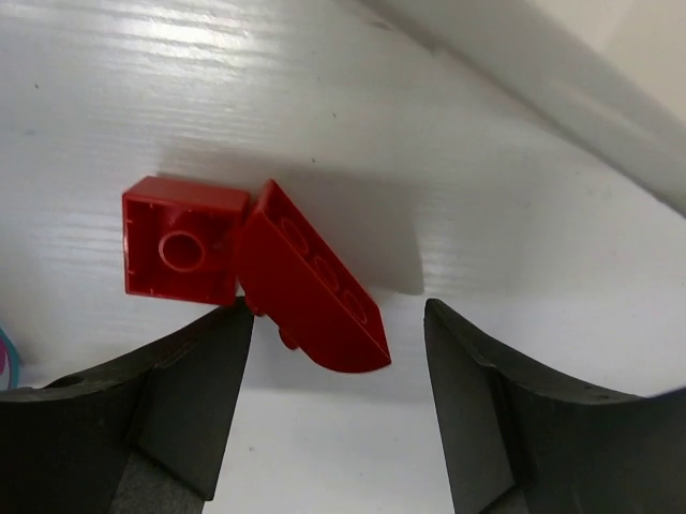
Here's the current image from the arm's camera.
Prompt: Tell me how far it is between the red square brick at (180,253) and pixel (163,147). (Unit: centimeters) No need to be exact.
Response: 3 centimetres

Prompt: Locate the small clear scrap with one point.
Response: Can't see any small clear scrap

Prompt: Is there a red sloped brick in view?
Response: Yes

